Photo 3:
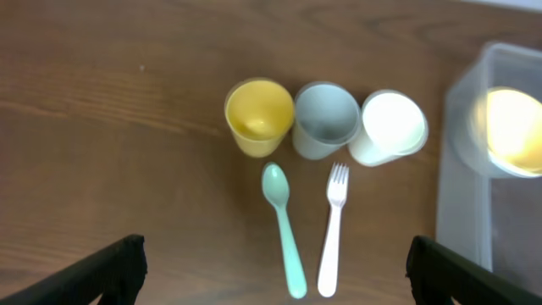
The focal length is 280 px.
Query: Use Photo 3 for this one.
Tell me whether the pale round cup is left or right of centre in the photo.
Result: right
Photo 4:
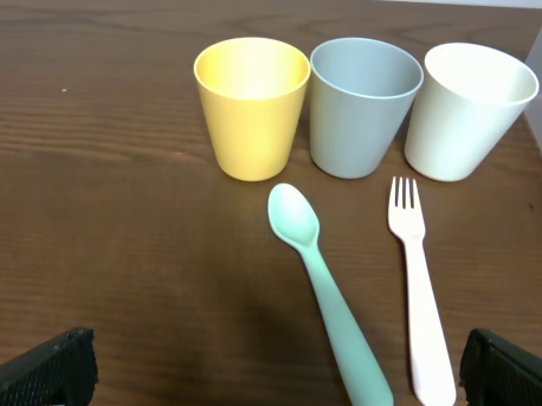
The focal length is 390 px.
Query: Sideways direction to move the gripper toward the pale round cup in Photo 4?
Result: right
